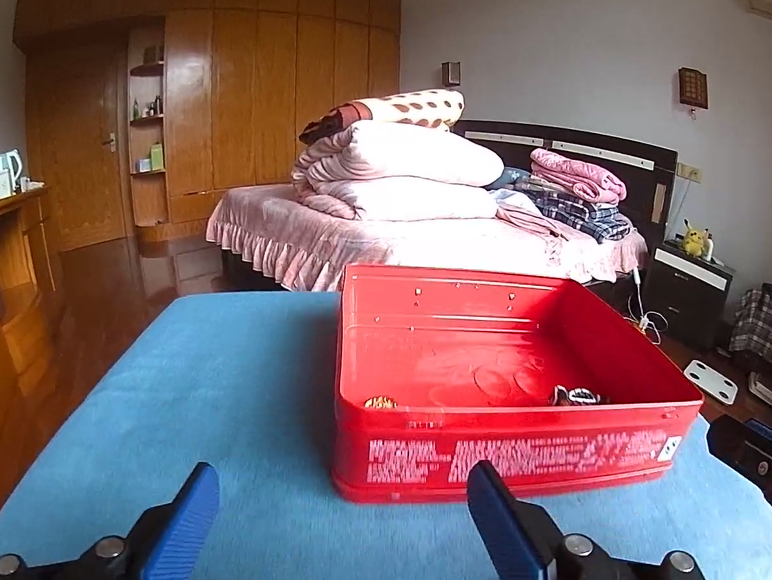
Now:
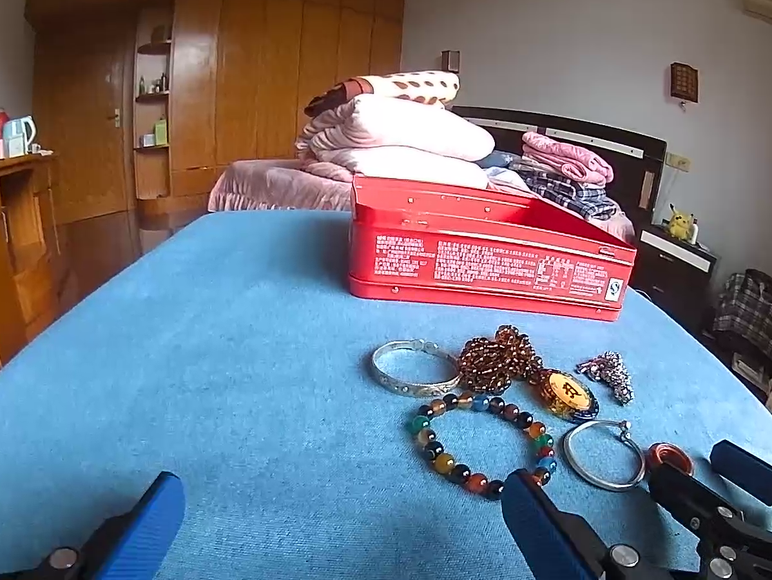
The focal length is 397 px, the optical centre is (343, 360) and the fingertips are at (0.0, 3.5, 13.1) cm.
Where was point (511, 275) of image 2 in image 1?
[551, 464]
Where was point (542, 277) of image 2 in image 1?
[589, 458]
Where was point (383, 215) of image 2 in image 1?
[381, 417]
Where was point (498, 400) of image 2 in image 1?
out of view
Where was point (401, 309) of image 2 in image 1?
[401, 522]
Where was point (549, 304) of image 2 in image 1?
[592, 482]
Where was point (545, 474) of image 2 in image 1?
out of view
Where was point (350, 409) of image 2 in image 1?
out of view
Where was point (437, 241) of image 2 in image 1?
[455, 441]
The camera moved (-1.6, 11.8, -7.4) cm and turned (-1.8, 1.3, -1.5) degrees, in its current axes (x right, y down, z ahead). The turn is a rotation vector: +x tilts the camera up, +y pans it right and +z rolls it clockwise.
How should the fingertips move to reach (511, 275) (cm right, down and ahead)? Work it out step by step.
In image 1: (551, 464)
Lens distortion: too large to triangulate
Depth by eye ≈ 27.4 cm
Right of the camera ≈ 12.7 cm
Down from the camera ≈ -6.4 cm
From the fingertips = (right, down, depth) − fingertips = (12.7, -6.4, 27.4) − (0.0, 3.5, 13.1) = (12.7, -9.9, 14.3) cm
Would the fingertips close on that exact spot? no
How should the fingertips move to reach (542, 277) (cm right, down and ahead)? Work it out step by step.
In image 1: (589, 458)
Lens distortion: too large to triangulate
Depth by eye ≈ 27.3 cm
Right of the camera ≈ 15.4 cm
Down from the camera ≈ -6.4 cm
From the fingertips = (right, down, depth) − fingertips = (15.4, -6.4, 27.3) − (0.0, 3.5, 13.1) = (15.4, -9.9, 14.2) cm
Would the fingertips close on that exact spot? no
